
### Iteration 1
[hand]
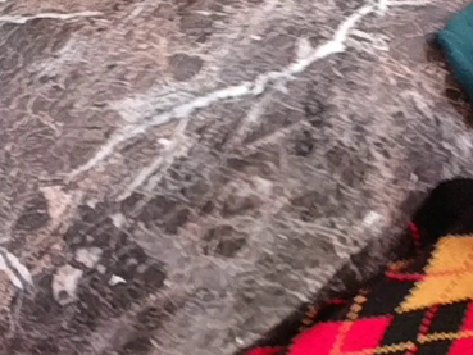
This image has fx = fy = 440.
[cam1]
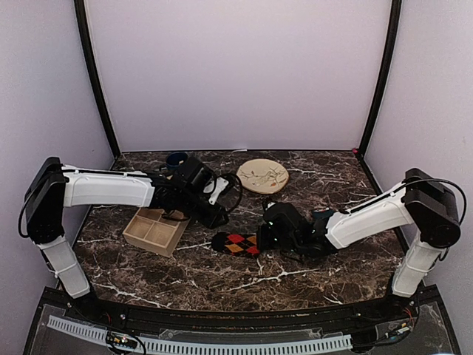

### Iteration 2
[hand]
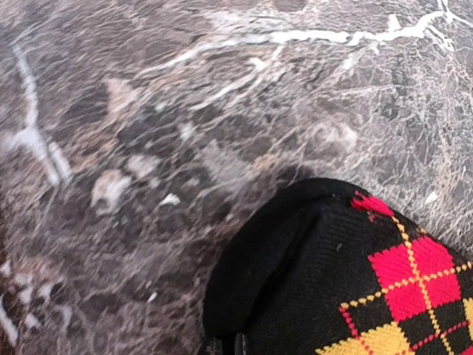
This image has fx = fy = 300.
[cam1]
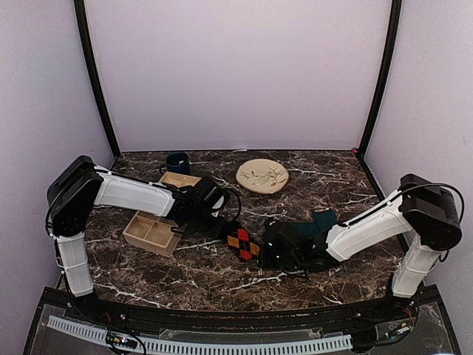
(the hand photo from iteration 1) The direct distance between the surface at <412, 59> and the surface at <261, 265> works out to 5 inches.
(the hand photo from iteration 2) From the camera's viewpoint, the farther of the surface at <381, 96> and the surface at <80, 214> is the surface at <381, 96>.
